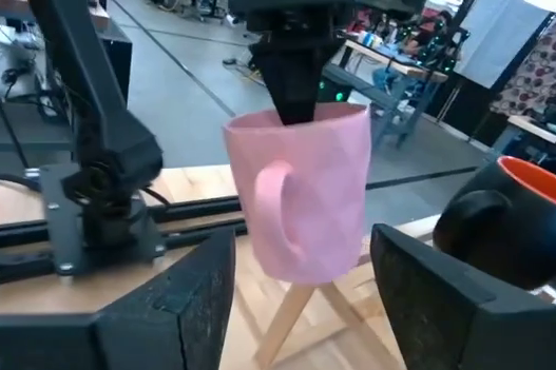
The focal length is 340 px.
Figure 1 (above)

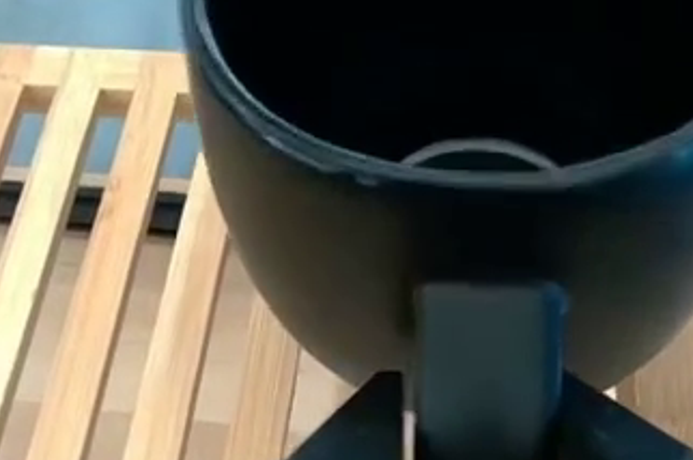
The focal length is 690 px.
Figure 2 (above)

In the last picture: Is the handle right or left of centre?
right
